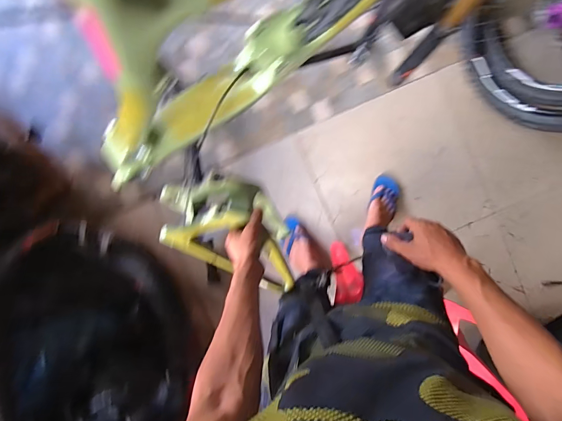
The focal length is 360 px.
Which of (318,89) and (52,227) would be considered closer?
(52,227)

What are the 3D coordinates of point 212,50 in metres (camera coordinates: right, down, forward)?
(-0.247, -0.591, 1.338)

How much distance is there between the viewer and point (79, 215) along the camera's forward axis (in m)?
1.388

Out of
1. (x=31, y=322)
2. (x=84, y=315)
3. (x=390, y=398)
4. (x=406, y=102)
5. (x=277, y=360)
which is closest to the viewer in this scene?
(x=390, y=398)

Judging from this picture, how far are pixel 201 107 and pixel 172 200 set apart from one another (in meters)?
0.210

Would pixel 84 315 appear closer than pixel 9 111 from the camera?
Yes

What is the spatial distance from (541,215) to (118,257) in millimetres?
1548

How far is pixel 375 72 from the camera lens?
129.5 cm

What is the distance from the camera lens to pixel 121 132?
548 mm

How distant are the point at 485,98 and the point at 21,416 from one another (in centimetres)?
168.4

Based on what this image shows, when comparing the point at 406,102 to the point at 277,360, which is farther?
the point at 406,102

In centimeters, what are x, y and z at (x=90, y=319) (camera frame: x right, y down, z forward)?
(-53.6, 31.1, 105.6)

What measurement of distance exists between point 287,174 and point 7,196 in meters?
1.063

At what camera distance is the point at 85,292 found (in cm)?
106.4

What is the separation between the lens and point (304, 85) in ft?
4.356

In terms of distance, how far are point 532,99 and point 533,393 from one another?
3.677 feet

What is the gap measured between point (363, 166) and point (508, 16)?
77.8 centimetres

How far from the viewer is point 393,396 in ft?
1.028

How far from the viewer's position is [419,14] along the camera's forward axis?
2.419 feet

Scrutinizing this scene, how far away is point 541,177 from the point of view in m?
1.330

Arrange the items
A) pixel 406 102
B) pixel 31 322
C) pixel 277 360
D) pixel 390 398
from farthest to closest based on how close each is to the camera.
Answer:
pixel 406 102 > pixel 31 322 > pixel 277 360 > pixel 390 398

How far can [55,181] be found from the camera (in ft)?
4.327

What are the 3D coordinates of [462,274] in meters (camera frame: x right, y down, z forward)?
(0.263, 0.092, 0.494)
